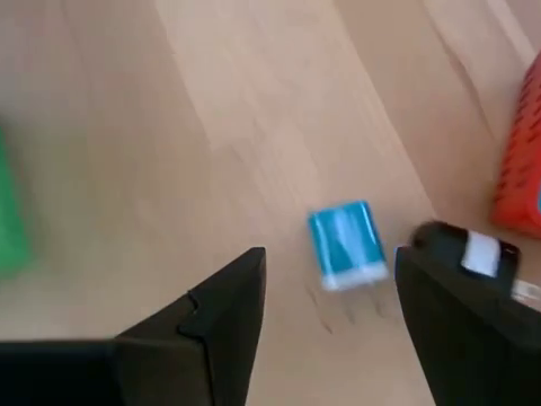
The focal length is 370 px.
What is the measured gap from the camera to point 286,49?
19.8cm

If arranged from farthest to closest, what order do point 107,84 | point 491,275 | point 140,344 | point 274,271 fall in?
point 107,84 > point 274,271 > point 491,275 > point 140,344

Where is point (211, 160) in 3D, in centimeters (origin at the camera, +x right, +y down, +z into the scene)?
(-3.0, -2.2, 18.9)

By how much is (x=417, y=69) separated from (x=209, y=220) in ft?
0.45

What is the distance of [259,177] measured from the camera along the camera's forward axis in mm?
186

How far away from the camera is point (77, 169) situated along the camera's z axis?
19.2 centimetres

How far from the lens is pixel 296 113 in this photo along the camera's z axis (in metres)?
0.19

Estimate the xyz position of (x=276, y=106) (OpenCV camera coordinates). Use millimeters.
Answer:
(4, -51, 193)

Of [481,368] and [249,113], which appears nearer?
[481,368]

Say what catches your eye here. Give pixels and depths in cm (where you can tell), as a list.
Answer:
- small blue-and-white block (346, 245): 15.0 cm
- red mesh basket (529, 158)

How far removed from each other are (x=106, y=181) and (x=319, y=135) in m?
0.11

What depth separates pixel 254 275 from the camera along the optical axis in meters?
0.09

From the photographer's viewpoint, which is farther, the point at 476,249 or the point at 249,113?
the point at 249,113

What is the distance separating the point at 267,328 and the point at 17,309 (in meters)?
0.12

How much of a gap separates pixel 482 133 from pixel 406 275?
0.13m

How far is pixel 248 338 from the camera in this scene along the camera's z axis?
0.09 meters

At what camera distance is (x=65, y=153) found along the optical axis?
194 mm

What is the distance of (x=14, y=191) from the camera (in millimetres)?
192
